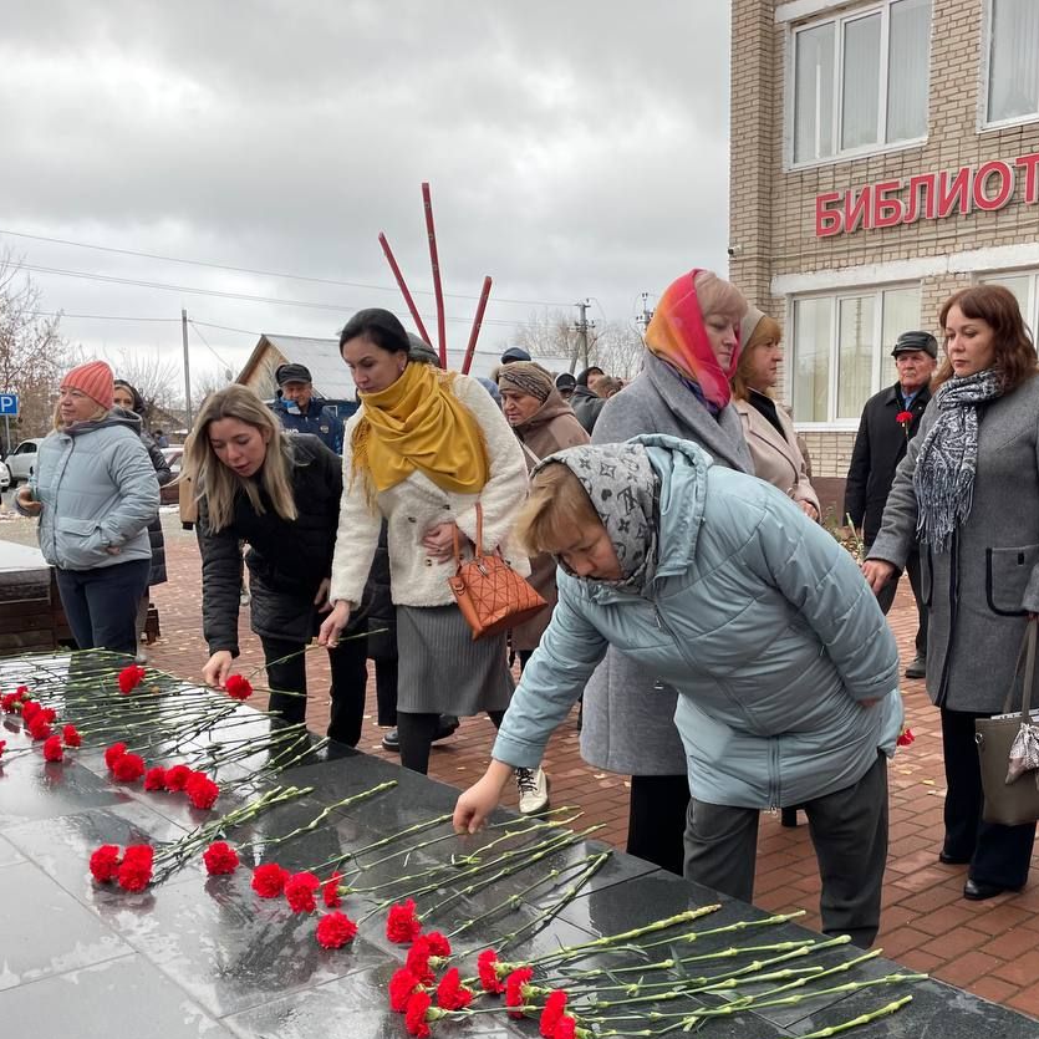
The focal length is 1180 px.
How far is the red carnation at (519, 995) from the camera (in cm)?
188.9
